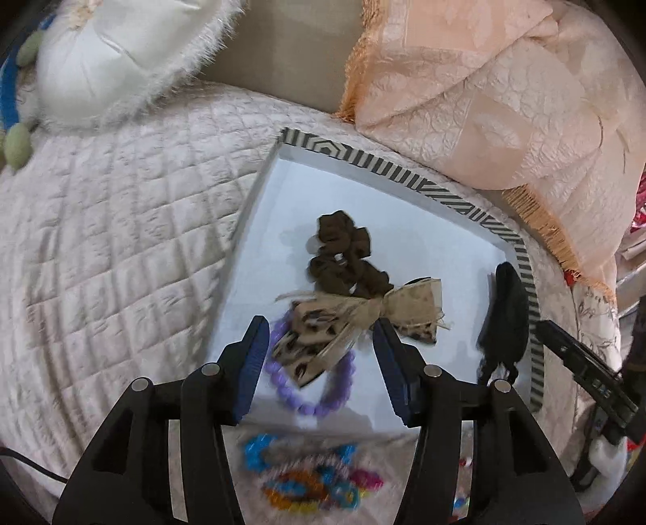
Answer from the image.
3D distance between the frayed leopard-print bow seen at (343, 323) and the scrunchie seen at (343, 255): 5.4 centimetres
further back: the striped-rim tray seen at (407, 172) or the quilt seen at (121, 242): the striped-rim tray
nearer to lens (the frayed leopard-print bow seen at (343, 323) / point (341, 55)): the frayed leopard-print bow seen at (343, 323)
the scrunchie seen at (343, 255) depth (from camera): 17.1 centimetres
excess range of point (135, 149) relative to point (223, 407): 12.4 centimetres
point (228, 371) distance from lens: 7.6 centimetres
